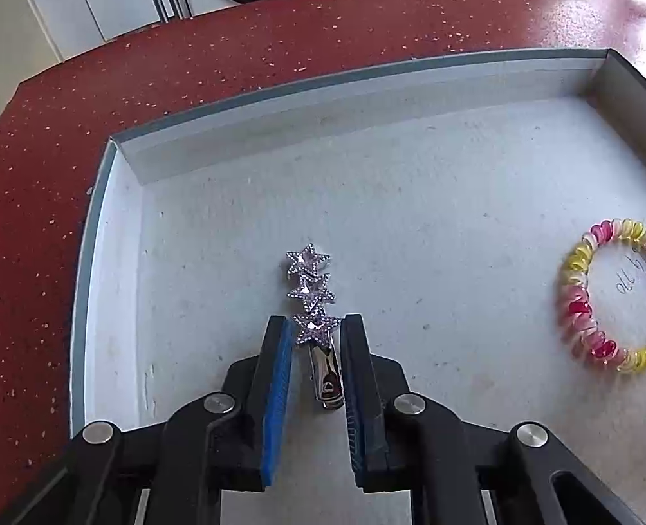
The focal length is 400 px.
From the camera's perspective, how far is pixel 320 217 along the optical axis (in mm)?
167

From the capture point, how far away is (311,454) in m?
0.12

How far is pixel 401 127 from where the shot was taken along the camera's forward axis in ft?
0.62

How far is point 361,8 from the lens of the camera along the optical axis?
27.0 cm

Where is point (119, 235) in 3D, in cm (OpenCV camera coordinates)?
(-8.9, -1.0, 15.8)

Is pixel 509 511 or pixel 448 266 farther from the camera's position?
pixel 448 266

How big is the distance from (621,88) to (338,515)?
0.26 meters

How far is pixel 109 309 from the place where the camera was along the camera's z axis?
13.9cm

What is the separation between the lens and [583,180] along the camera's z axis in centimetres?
16.2

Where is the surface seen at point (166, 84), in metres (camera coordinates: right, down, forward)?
(-0.111, -0.123, 0.243)

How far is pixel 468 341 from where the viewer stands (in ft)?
0.44

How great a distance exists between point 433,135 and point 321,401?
0.13m

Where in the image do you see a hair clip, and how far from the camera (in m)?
(311,294), 0.147 m

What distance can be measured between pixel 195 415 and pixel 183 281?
0.10 metres

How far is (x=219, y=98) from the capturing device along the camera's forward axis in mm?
226

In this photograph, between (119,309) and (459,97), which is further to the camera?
(459,97)

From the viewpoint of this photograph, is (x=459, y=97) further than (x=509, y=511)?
Yes
